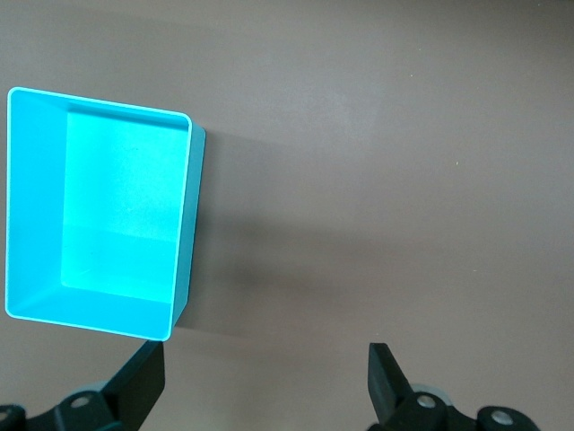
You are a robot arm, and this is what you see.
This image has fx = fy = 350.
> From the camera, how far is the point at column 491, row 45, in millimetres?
Around 499 millimetres.
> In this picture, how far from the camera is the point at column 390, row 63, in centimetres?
Around 50.8 centimetres.
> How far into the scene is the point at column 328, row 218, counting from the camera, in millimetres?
Around 554 millimetres.
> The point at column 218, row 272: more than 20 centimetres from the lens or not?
Yes.
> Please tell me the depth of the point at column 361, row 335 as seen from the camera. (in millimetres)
Around 589 millimetres.
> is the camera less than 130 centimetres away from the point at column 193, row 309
Yes.
